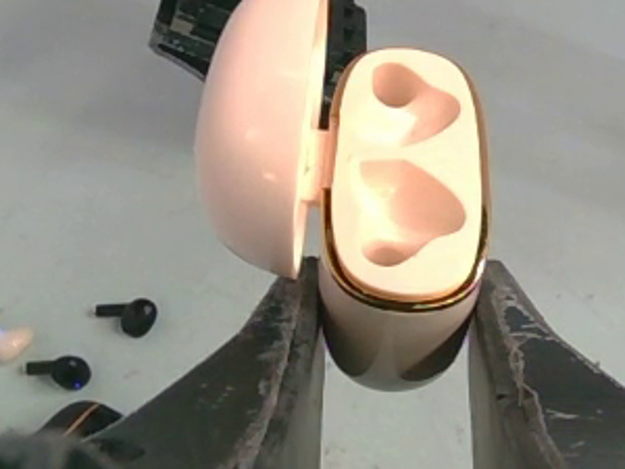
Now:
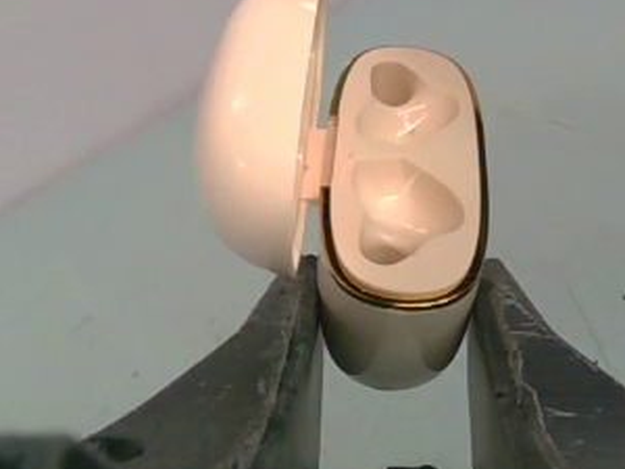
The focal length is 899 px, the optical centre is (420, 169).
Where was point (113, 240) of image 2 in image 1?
out of view
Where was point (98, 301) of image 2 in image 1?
out of view
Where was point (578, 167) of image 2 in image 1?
hidden
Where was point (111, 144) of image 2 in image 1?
out of view
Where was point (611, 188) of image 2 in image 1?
hidden
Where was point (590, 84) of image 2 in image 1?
out of view
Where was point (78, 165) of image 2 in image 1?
out of view
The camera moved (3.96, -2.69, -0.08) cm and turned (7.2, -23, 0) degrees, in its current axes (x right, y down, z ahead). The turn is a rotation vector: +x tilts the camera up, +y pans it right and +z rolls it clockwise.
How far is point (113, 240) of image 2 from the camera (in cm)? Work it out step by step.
Match in image 1: out of view, so can't triangulate
Depth ~ 64.8 cm
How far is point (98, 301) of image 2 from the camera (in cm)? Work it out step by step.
Match in image 1: out of view, so can't triangulate
Depth ~ 59.6 cm
